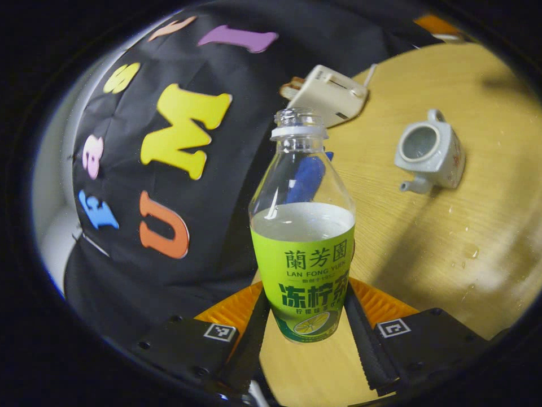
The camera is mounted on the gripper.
**How far is the spot at <322, 115> from me, looking through this camera, in inches? Leave out the unit.**
16.1

**How far is the spot at <411, 207> from me, looking through this camera, in inches? Leave out the unit.**
6.4

**How far is the spot at <363, 104> from me, looking through this camera, in inches? Leave out the unit.**
13.8

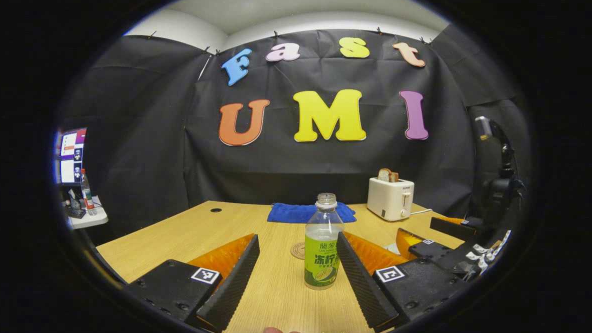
**How far is the spot at <370, 181> from me, looking through this camera, in inches? Leave out the unit.**
24.1

**How far is the spot at <405, 114> from me, looking through this camera, in inches? Leave out the unit.**
25.3

**How far is the spot at <296, 163> from me, looking through this camera, in inches? Leave out the unit.**
28.3

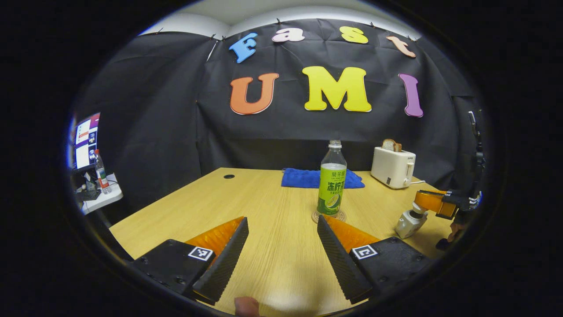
**How far is the spot at <221, 254> from me, looking through this camera, in inches? Leave out the unit.**
2.8

**How far is the spot at <308, 220> from me, looking through this camera, in inches? Leave out the unit.**
11.9

**How far is the spot at <213, 181> from me, looking through this camera, in inches? Leave out the unit.**
21.3

